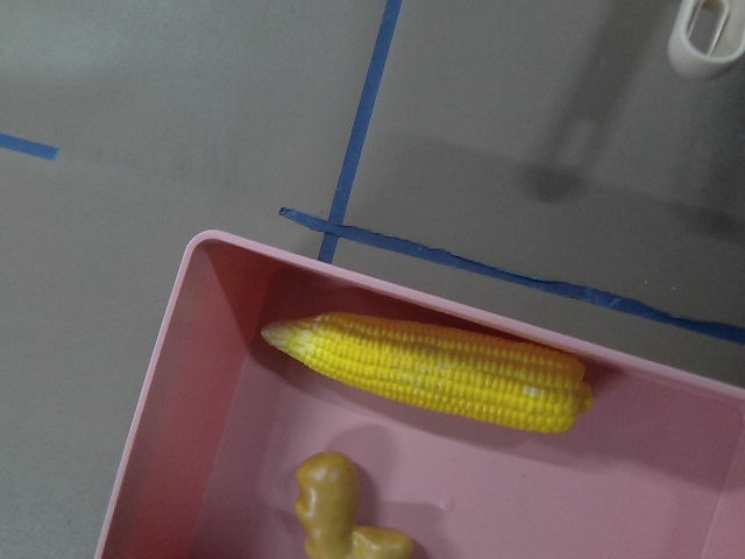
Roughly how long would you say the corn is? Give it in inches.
approximately 7.4 in

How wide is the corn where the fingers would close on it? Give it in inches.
approximately 1.8 in

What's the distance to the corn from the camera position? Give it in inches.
approximately 11.2 in

